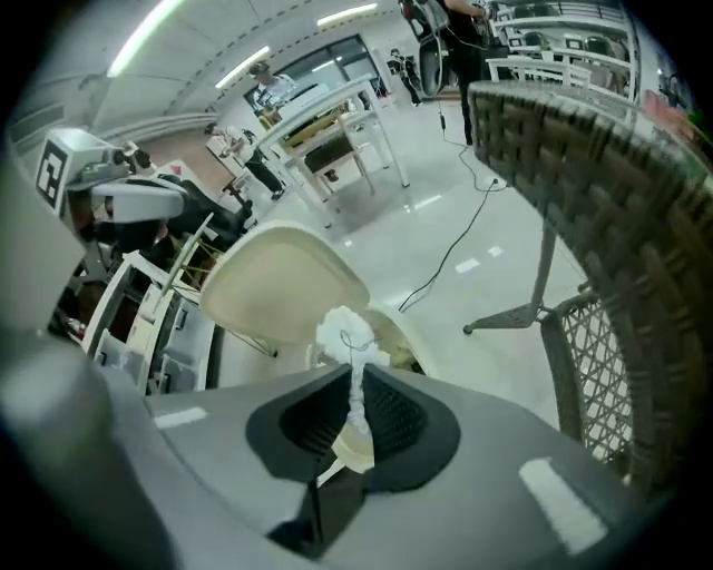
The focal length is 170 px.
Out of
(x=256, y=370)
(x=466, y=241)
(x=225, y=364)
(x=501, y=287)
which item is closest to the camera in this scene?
(x=501, y=287)

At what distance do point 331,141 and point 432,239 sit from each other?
98.3 cm

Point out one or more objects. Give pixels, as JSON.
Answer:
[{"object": "trash", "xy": [348, 333]}]

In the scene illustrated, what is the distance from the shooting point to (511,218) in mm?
660

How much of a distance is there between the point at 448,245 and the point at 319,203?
1406 millimetres

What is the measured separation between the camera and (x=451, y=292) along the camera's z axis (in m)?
0.66

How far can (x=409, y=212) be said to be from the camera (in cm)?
99.7

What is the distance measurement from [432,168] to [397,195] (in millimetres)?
412

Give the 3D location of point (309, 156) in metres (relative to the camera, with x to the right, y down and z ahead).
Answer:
(-0.379, -0.913, 1.020)

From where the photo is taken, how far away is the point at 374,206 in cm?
118.2

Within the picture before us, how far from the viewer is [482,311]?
0.57 metres

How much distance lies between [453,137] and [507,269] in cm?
165.2

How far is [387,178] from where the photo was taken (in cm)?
132.9

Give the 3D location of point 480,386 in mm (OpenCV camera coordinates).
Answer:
(417, 367, 455)

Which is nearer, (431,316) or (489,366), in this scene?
(489,366)

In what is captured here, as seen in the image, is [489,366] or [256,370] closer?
[489,366]

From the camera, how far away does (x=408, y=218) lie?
97.4 centimetres

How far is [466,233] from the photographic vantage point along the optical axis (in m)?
0.75
